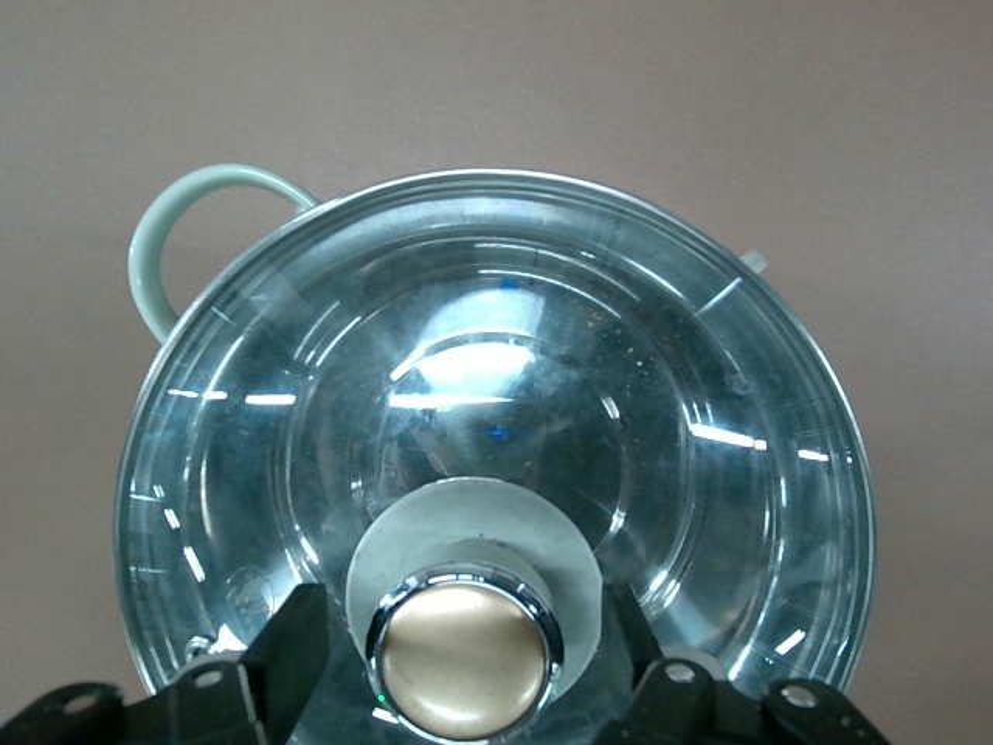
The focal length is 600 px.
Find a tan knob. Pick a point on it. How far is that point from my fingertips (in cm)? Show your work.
Where the fingertips would meet: pixel (463, 606), depth ≈ 16.4 cm
Tan knob: pixel (463, 655), depth ≈ 13.7 cm
Ahead = object depth - fingertip depth = 13.7 - 16.4 = -2.7 cm
Right of the fingertips ≈ 0.2 cm
Down from the fingertips ≈ 0.1 cm
Total distance = sqrt(ahead^2 + right^2 + down^2) = sqrt((-2.7)^2 + 0.2^2 + 0.1^2) = 2.7 cm
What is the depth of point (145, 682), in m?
0.202
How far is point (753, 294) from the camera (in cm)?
19.0
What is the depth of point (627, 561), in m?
0.257
